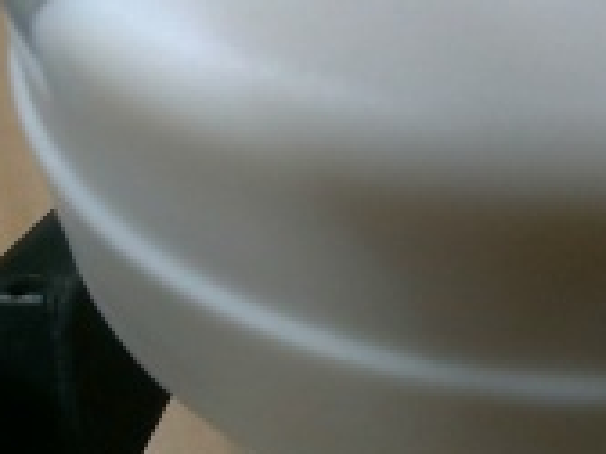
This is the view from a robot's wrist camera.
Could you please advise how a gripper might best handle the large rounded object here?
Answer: Approach it slowly and grip it gently by its rim, as its curved surface looks smooth and could slip.
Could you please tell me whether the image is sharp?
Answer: No, the image is quite blurry and lacks fine detail.
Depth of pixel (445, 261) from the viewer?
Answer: About 4.3 centimeters from the camera.
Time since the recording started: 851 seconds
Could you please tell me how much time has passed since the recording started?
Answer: 851 seconds have passed since the recording started.
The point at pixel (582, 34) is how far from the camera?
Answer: The point at pixel (582, 34) sits about 4.2 centimeters away.
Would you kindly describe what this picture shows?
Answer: It is a close-up of a pale, rounded object with a curved rim, with a black object at the lower left and a tan surface behind them.
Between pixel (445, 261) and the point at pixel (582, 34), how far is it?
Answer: The distance is about 1.5 centimeters.
